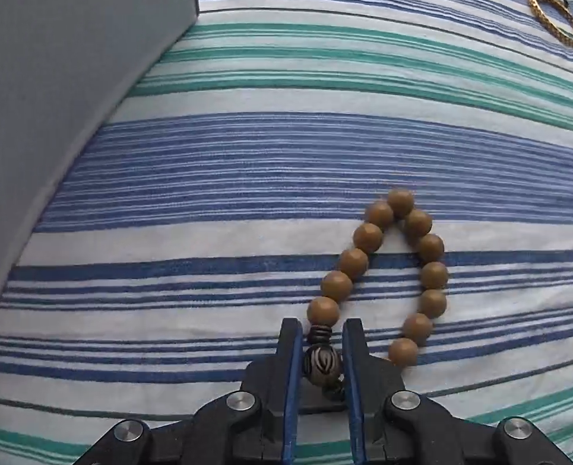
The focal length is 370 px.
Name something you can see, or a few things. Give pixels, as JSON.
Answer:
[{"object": "brown wooden bead bracelet", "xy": [385, 268]}]

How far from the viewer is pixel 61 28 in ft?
0.318

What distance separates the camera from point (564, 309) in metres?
0.139

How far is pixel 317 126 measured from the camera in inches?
6.23

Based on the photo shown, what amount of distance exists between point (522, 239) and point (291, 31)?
161mm

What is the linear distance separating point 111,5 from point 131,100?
0.051m

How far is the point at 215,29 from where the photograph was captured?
17.4 cm

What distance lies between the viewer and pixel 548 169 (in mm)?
164

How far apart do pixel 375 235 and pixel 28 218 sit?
14.5 cm

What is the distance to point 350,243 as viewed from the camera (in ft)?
0.468

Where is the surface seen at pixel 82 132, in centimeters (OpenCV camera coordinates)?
(-9.1, -4.4, 14.1)

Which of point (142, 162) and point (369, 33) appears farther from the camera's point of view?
point (369, 33)

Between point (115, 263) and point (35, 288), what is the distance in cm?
4.1

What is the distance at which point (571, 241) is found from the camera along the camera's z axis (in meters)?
0.151

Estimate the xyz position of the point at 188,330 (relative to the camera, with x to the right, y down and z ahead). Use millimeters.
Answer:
(-36, 36, 128)

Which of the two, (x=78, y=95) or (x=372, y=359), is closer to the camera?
(x=372, y=359)

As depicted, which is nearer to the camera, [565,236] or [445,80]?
[565,236]

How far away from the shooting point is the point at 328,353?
0.377 feet
